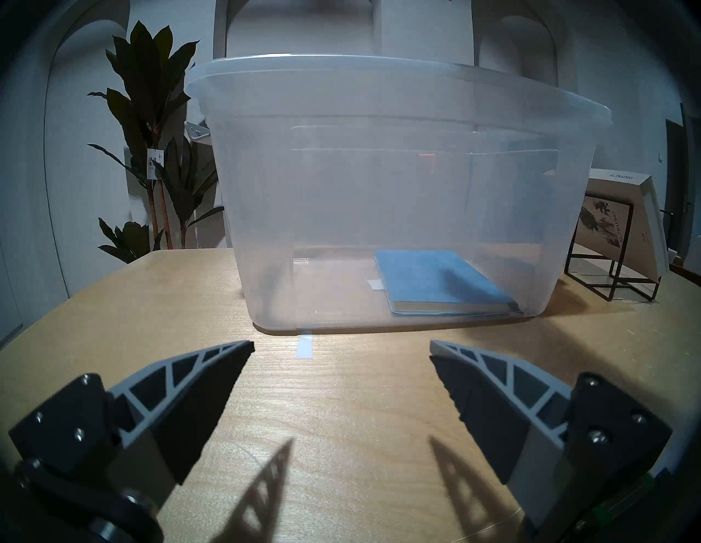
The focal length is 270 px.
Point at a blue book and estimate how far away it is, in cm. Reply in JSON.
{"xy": [440, 282], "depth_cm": 25.1}
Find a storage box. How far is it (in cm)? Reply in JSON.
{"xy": [379, 152], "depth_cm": 19.9}
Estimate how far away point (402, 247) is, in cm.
23.2
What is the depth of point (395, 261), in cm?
23.8
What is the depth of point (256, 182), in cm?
20.3
